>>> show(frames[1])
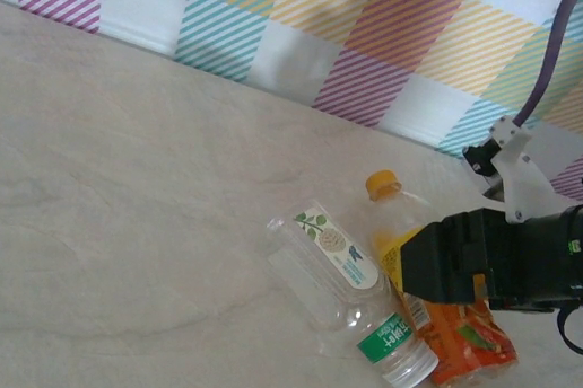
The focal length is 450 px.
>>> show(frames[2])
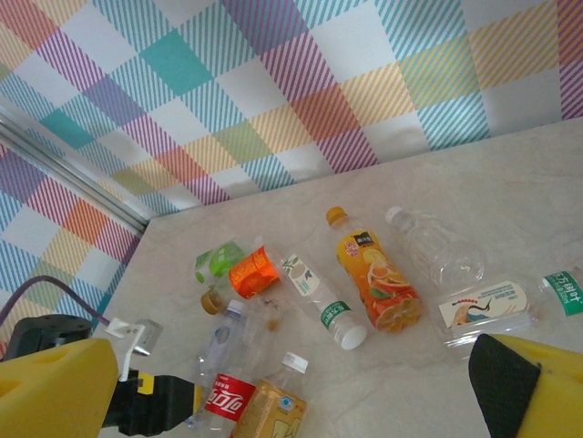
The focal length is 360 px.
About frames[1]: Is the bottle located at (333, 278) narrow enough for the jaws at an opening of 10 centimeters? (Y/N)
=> Y
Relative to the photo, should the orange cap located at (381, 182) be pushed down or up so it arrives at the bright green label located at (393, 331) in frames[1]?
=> down
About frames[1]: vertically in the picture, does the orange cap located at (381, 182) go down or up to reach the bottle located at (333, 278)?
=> down
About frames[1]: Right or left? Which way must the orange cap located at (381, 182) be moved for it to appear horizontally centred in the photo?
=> left
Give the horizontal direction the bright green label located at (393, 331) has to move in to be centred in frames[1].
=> left
